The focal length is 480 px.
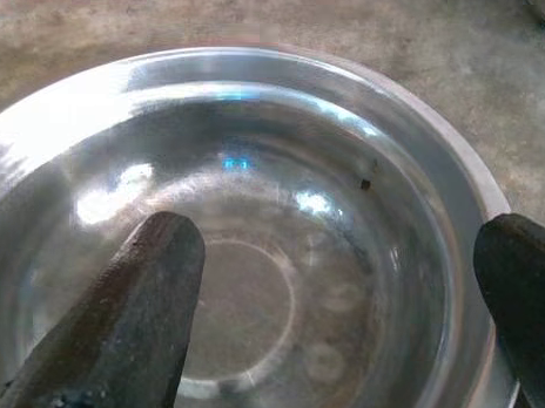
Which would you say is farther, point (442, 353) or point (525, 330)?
point (442, 353)

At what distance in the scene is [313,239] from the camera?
0.165 m

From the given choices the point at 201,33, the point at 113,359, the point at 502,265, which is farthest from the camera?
the point at 201,33

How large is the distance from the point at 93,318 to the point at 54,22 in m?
0.292

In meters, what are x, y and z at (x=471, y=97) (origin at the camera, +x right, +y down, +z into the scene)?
(0.095, -0.051, 0.221)

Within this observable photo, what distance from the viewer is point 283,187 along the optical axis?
17.0cm

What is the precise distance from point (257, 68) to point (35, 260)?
9.4 centimetres

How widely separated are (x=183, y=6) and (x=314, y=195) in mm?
195

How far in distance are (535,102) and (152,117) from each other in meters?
0.174

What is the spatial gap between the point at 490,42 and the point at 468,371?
0.690 ft

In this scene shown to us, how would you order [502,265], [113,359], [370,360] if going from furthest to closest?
[370,360] > [502,265] > [113,359]

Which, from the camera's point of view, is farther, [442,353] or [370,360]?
[370,360]

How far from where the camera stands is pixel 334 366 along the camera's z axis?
14.1 cm

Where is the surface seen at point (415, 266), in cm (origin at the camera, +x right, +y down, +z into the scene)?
(4.0, 1.8, 13.3)

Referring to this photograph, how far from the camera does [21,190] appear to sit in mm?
147

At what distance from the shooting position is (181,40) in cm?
27.5

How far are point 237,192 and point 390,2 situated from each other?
0.184 meters

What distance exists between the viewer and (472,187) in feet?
0.394

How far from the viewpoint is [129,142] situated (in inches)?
6.32

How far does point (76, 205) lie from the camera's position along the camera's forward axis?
161 millimetres

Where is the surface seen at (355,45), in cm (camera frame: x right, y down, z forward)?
(4.6, -8.8, 25.7)

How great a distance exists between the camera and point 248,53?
15.9 cm
